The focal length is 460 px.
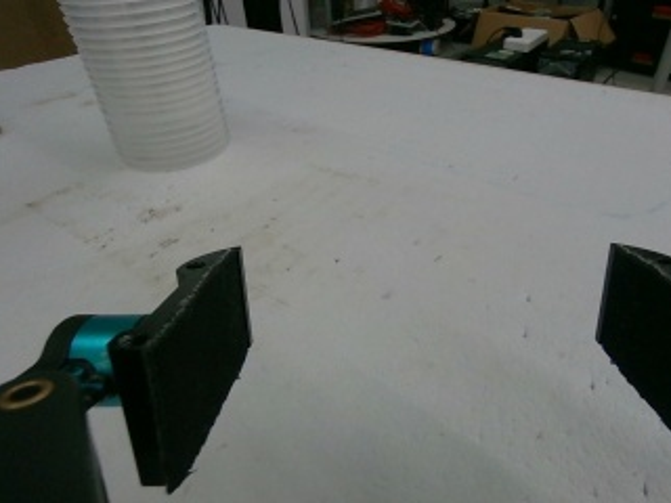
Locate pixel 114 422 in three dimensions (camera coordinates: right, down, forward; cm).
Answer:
(-6.2, 4.8, 13.3)

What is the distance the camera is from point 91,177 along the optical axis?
11.16 inches

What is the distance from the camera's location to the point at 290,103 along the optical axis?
0.364 meters

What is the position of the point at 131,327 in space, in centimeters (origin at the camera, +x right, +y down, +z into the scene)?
(-3.2, 1.2, 7.4)

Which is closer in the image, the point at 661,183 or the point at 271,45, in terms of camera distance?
the point at 661,183

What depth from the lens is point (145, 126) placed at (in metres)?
0.267

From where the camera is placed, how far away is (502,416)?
0.433ft

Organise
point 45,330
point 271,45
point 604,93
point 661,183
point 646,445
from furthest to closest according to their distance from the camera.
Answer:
point 271,45 > point 604,93 > point 661,183 > point 45,330 > point 646,445

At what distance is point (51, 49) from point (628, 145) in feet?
5.649

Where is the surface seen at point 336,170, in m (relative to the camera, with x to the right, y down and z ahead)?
(0.001, -0.047, 0.267)

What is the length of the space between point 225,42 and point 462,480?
541 mm

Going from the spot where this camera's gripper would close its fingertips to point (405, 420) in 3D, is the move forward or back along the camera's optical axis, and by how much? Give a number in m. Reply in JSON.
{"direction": "forward", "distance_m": 0.024}

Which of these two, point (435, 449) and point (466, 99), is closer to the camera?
point (435, 449)

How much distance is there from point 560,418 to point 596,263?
0.082 meters

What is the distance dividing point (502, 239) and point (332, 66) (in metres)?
0.308

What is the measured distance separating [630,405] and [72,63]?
584mm

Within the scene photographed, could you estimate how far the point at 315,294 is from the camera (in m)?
0.183

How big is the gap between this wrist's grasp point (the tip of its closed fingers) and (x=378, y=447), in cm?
5.1

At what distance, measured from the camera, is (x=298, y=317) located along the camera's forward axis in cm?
17.4

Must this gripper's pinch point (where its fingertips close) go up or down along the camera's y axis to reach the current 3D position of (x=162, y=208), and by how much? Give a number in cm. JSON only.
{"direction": "up", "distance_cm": 3.1}

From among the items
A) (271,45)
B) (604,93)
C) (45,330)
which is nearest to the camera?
(45,330)

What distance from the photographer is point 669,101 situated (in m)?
0.323

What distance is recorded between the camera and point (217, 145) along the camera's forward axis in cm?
29.4

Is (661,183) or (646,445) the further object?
(661,183)

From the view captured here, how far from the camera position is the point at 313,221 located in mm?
226

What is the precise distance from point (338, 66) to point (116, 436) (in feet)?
1.287

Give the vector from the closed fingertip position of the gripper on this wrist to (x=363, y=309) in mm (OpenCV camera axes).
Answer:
(-7, 14, 63)
